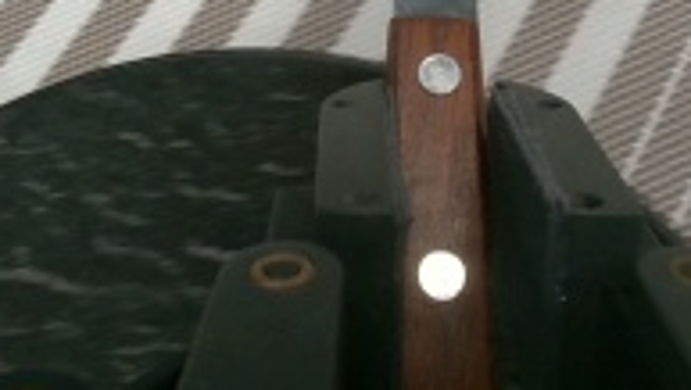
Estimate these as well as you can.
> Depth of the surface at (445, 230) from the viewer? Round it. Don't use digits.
Nine centimetres
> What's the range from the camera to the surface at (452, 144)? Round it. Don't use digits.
Nine centimetres
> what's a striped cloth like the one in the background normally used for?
covering a table
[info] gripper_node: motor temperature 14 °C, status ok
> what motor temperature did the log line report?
the log line reported a motor temperature of 14 °c.
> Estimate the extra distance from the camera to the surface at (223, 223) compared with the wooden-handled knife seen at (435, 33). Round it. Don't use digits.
Five centimetres
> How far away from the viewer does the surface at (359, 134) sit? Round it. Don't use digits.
Nine centimetres
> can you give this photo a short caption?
wooden handle between dark gripper jaws
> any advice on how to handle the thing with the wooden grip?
hold it by the wooden part and keep clear of the metal end in case it's sharp.
